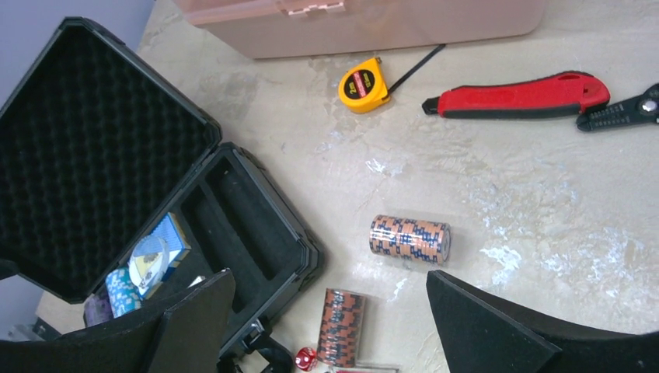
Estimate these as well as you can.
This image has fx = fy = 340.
[INFO] the case at x=115, y=158 along-axis offset from the gripper tips: 272 mm
[INFO] gripper tip distance to the red die: 244 mm
[INFO] the lid at x=106, y=136 side relative to gripper (left/right): Left
